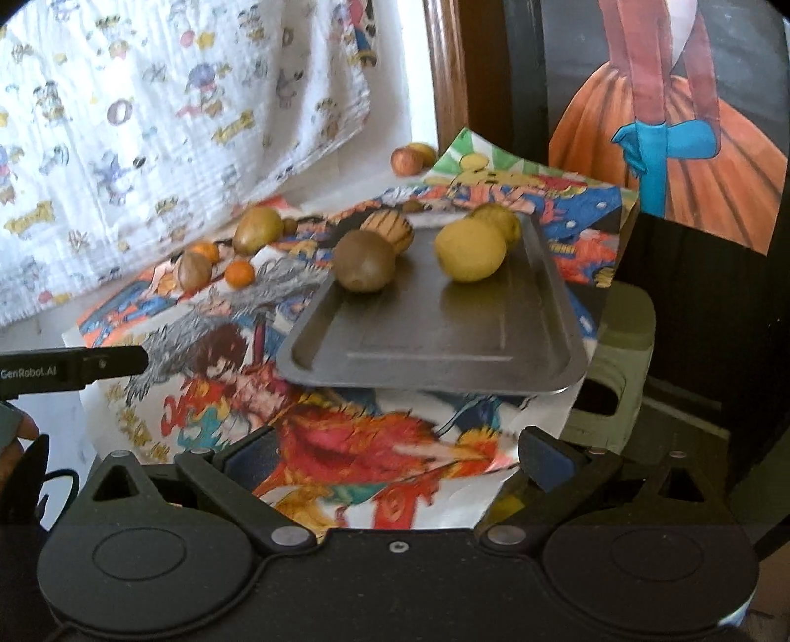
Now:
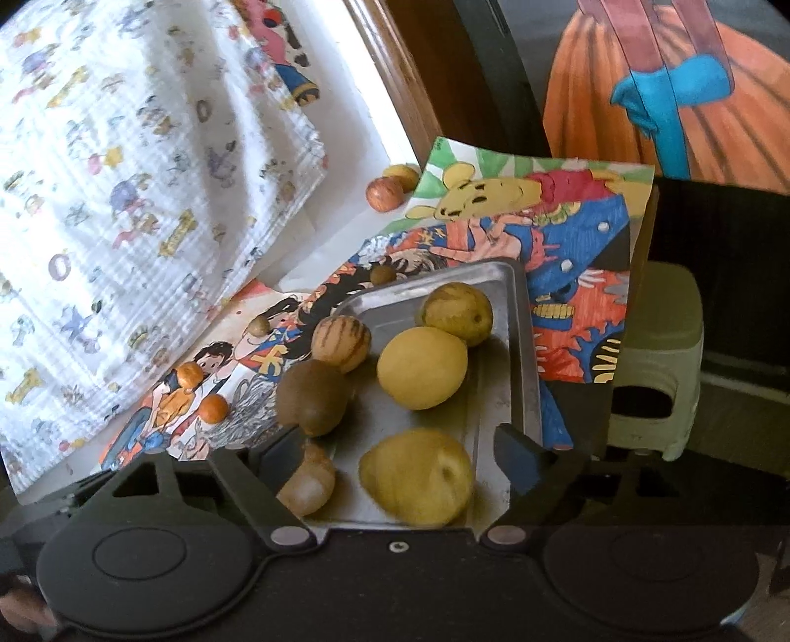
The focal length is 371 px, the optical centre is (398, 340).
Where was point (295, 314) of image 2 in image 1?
[322, 224]
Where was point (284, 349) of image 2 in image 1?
[314, 244]
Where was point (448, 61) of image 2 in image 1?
[487, 72]
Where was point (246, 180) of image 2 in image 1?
[302, 108]
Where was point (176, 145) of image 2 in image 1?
[260, 53]
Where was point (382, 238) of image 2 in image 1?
[406, 189]
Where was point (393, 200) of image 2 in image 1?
[414, 168]
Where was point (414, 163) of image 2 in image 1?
[434, 146]
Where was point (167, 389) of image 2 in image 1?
[172, 267]
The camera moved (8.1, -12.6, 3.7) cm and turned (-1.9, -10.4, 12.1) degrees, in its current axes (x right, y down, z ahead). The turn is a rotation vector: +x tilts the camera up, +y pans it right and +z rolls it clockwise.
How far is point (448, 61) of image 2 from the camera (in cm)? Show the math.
In image 1: (487, 72)
Lens distortion: too large to triangulate
Depth by eye ≈ 54.4 cm
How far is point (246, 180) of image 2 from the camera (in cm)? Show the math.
In image 1: (302, 108)
Lens distortion: too large to triangulate
Depth by eye ≈ 47.6 cm
